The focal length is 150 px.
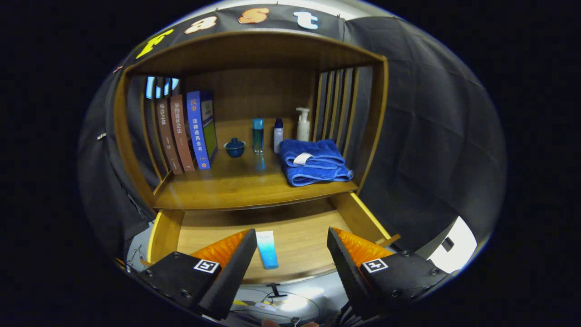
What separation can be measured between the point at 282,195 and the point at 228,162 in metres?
0.24

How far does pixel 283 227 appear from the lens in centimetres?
35.8

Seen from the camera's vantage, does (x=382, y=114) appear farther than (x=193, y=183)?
No

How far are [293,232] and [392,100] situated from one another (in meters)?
0.85

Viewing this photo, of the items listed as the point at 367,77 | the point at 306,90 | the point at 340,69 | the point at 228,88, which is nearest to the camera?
the point at 340,69

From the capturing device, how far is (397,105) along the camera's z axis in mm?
576

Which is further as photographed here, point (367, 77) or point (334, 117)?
point (367, 77)

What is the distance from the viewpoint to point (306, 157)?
1.153ft

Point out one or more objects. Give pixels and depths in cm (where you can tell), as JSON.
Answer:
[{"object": "slim blue bottle", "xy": [258, 135], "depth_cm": 46.3}, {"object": "pulled-open drawer", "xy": [304, 227], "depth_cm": 36.3}, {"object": "small blue-and-white tube", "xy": [267, 249]}, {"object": "small white bottle", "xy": [278, 135], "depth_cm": 48.2}, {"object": "folded blue towel", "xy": [313, 161], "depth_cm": 36.3}, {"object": "white pump bottle", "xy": [303, 124], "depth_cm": 48.5}]

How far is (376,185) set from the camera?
822mm

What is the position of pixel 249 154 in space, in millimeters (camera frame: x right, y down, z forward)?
(-157, -62, 503)

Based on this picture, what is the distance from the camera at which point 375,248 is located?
8.6cm

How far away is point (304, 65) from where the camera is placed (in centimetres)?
38.8

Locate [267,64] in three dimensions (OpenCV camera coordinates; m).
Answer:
(-0.093, -0.418, 0.386)

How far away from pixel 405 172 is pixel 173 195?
95.4 cm

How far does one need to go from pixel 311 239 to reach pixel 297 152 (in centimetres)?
25.6

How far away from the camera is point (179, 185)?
317 millimetres

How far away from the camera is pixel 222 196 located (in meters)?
0.31
